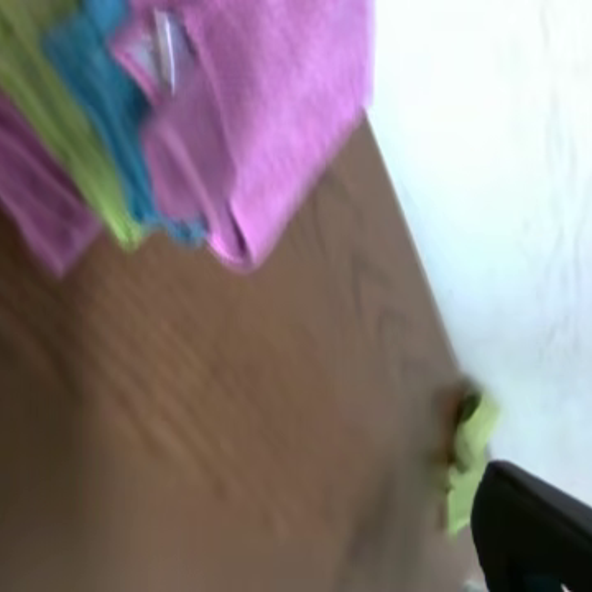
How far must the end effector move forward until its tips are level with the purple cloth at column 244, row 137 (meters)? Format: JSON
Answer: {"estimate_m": 0.116}
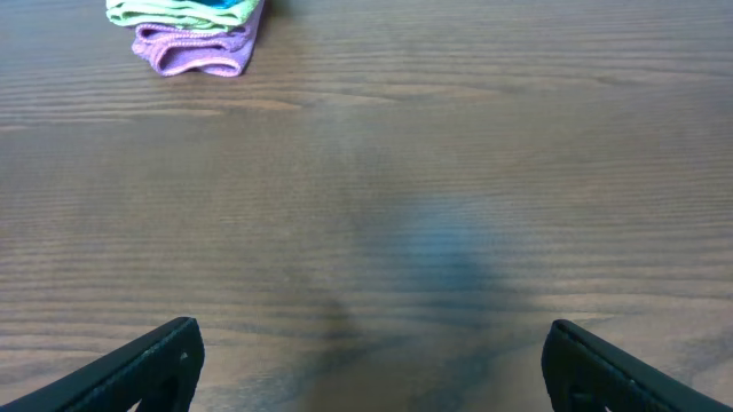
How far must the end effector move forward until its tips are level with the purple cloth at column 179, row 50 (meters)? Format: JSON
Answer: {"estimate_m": 0.270}
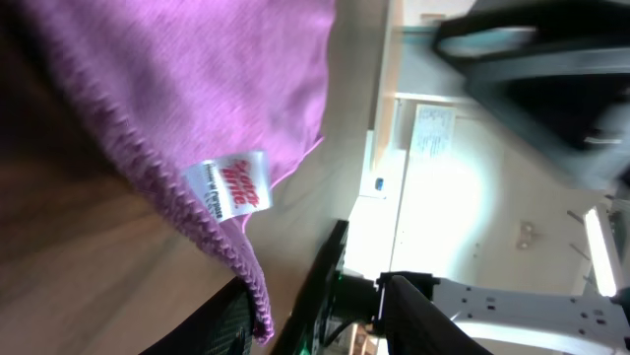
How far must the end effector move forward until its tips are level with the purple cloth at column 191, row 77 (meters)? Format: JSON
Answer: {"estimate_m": 0.065}
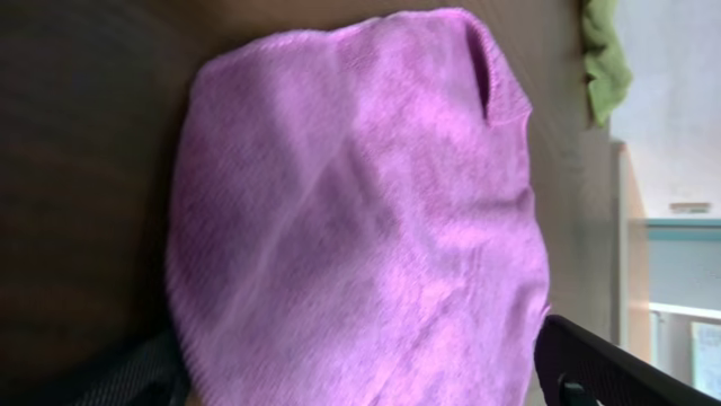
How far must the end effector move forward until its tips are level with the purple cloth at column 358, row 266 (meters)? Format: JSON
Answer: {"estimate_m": 0.050}
